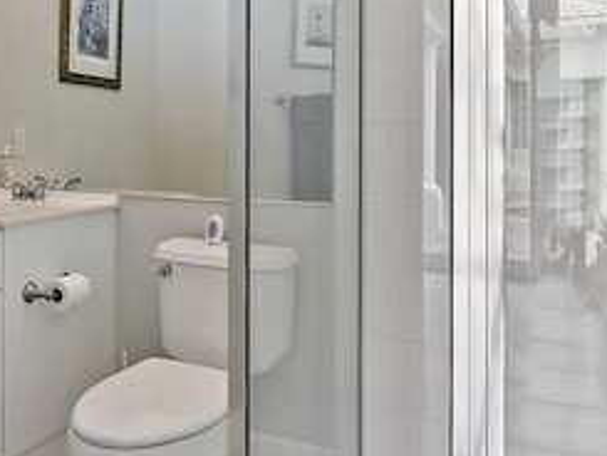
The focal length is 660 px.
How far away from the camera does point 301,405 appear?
1.45 meters

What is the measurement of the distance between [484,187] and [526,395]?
0.56m

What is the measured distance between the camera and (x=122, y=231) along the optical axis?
2202 mm

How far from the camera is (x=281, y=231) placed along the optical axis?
51.7 inches

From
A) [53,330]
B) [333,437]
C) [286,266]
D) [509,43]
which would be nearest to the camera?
[509,43]

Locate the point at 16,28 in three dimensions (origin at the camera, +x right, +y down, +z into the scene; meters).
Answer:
(-1.07, -0.74, 2.28)

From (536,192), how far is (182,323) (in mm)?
1067

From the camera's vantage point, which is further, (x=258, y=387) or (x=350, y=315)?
(x=350, y=315)

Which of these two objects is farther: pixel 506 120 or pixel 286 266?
pixel 286 266

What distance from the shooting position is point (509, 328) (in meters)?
1.27

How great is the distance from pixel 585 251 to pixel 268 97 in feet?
2.35

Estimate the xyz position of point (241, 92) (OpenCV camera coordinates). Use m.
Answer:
(-0.11, -0.24, 1.13)

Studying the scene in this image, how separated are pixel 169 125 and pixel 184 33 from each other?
0.30 meters

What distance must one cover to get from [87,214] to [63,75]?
1.79 ft

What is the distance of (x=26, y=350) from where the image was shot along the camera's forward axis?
6.14ft

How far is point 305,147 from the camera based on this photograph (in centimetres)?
138

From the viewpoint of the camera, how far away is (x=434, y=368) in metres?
1.61

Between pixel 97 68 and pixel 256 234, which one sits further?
pixel 97 68

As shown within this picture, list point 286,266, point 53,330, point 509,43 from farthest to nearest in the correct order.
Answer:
point 53,330, point 286,266, point 509,43

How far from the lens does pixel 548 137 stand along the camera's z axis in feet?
4.33

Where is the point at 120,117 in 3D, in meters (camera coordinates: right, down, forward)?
(-0.63, -0.38, 2.18)

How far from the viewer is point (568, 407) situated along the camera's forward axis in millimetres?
1460

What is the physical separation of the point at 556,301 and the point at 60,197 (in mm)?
1615
